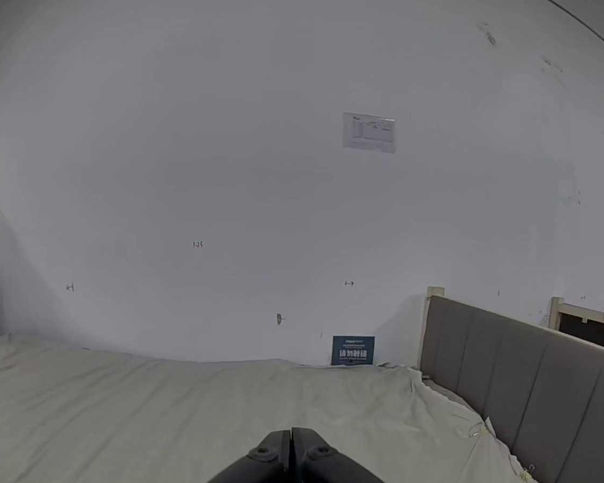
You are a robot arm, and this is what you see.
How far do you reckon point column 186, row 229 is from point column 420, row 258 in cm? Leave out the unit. 96.0
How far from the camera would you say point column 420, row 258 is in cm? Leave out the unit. 120.5
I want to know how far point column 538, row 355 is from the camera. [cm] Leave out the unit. 47.7
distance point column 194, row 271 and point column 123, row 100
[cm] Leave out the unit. 88.5
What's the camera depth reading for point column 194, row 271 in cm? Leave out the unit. 115.7
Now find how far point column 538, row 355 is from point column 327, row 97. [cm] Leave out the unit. 118.0
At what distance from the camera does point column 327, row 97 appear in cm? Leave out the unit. 122.1
